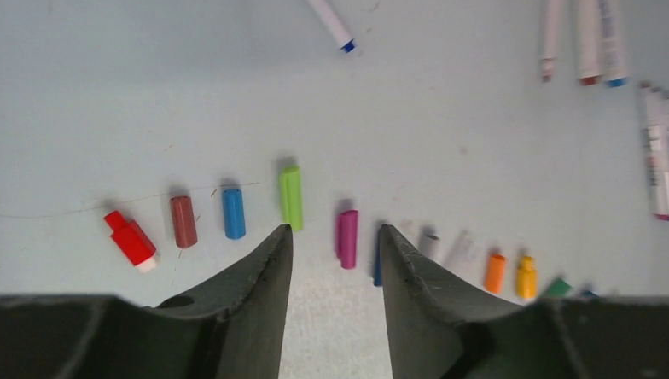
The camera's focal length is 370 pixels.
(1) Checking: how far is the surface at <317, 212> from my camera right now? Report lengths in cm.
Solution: 25.4
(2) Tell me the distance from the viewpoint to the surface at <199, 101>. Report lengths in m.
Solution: 0.220
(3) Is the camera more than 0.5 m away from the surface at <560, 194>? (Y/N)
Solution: N
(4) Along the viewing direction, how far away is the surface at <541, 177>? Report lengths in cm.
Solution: 29.5
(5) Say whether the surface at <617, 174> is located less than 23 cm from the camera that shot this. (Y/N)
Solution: N
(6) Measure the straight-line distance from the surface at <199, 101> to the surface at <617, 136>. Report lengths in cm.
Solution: 33.4
